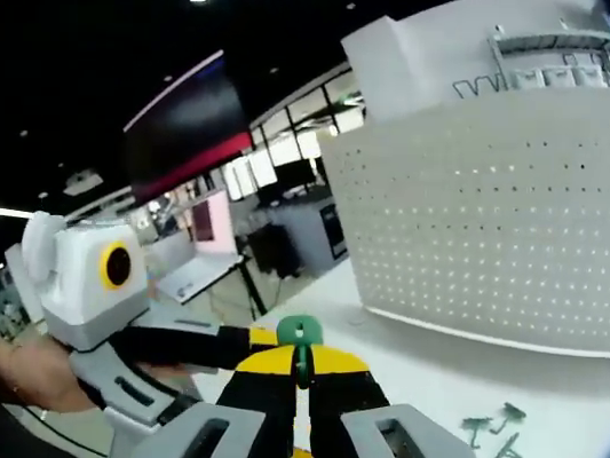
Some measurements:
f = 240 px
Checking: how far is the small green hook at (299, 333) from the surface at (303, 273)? 108.1 inches
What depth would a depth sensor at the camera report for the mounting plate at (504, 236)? 9.4 inches
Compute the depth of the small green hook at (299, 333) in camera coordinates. 4.8 inches
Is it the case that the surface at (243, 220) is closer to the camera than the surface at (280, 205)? no
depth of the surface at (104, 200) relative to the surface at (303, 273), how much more 59.4 inches
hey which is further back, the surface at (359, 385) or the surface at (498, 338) the surface at (498, 338)
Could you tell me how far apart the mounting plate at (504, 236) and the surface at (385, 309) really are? 11.7 inches
